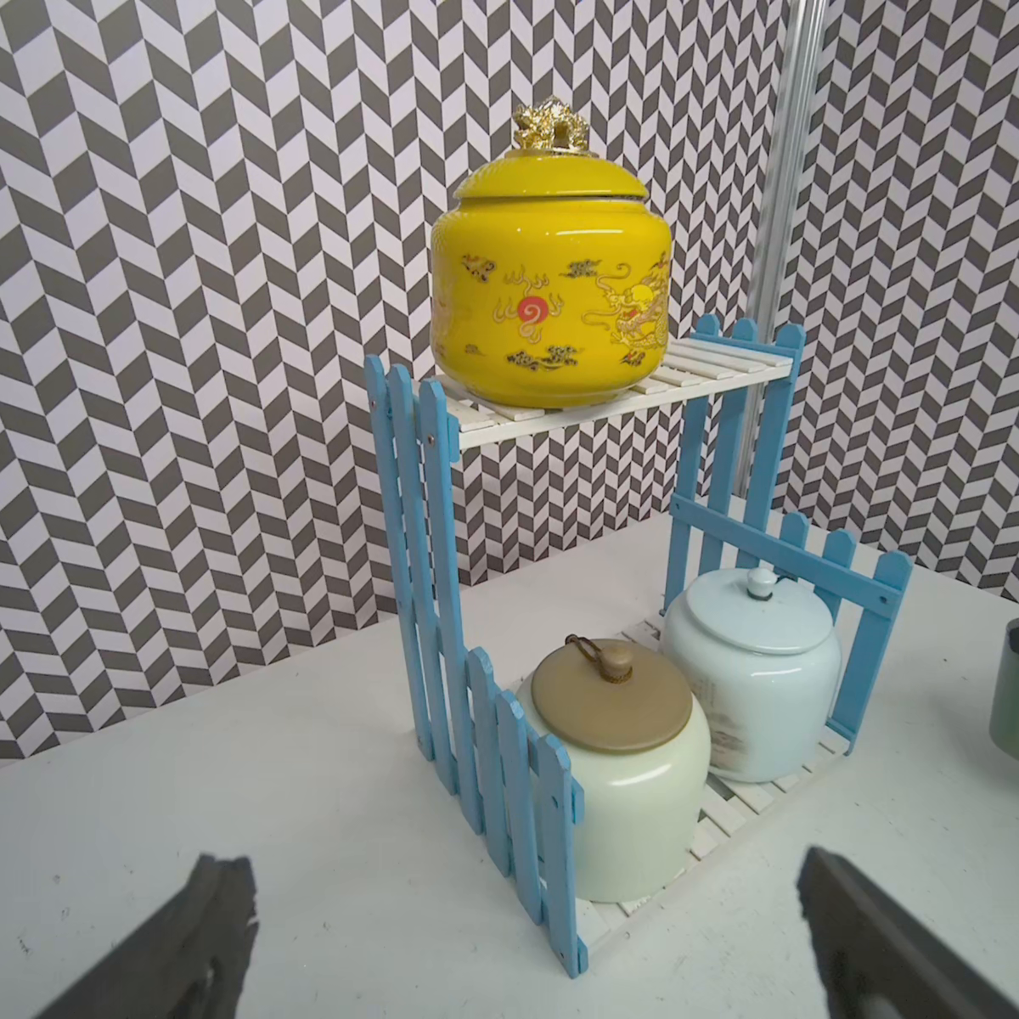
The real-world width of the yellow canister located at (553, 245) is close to 11.7 cm.
